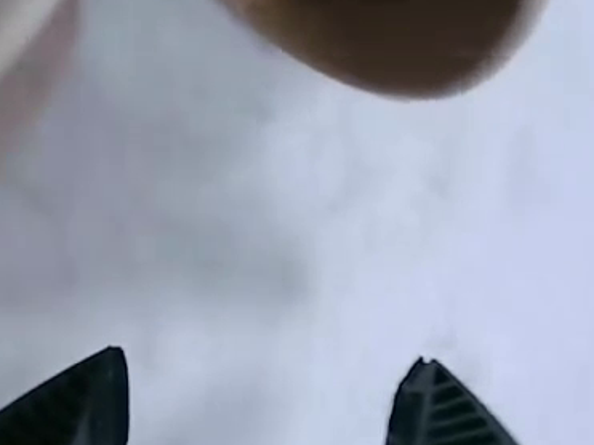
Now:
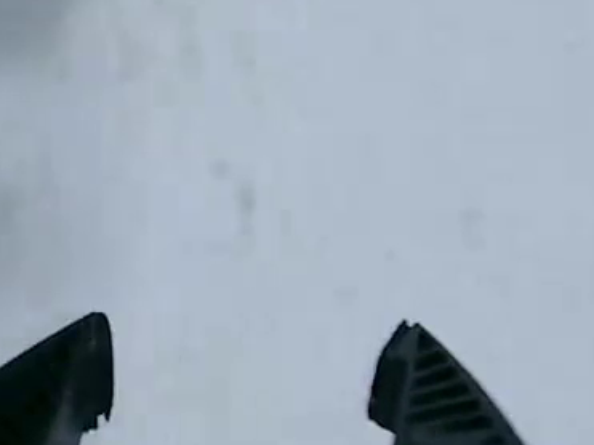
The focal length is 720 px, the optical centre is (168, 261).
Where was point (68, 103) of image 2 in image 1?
[235, 154]
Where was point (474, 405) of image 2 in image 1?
on the gripper
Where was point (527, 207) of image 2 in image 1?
out of view
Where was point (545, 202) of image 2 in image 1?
out of view
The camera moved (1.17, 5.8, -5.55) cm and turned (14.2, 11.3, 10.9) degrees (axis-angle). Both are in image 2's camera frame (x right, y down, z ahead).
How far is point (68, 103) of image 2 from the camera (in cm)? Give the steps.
Same point in image 1: (235, 154)
Lens distortion: small
Corrected for the turn = (235, 154) rotated by (-14.2, -11.3, -10.9) degrees = (88, 336)
Shift in y = 336 - 103 = 233 px
Pixels from centre = 336 - 261 = 75 px
Depth = (focal length · move down - pixels from centre · move ahead) / shift = (720 · 5.8 - 75 · (-5.55)) / 233 = (4176 - (-416.25)) / 233 = 4592.25 / 233 = 19.7 cm
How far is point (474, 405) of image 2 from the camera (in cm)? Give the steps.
Same point in image 1: it moves with the camera, so can't triangulate
Depth by eye ≈ 10.7 cm
